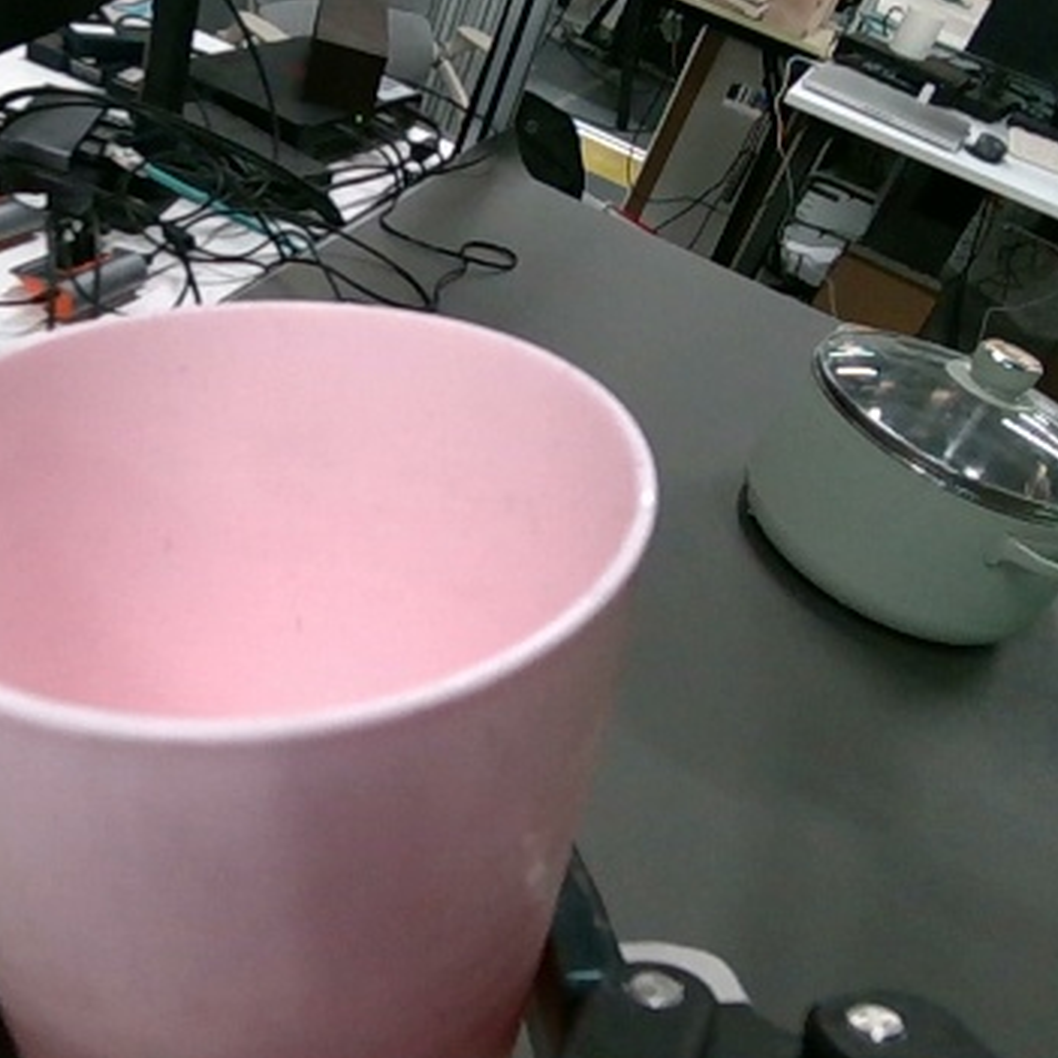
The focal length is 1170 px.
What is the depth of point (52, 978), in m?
0.098
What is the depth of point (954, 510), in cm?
77.2
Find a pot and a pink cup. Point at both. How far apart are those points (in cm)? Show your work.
Pot: pixel (917, 477), depth ≈ 77.6 cm
Pink cup: pixel (227, 598), depth ≈ 14.7 cm
Difference in the image plane ≈ 38.8 cm
Depth difference = 77.6 − 14.7 = 62.9 cm
Straight-line distance = √(difference in the image plane² + depth difference²) = √(38.8² + 62.9²) = 73.9 cm
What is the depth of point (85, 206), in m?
0.967
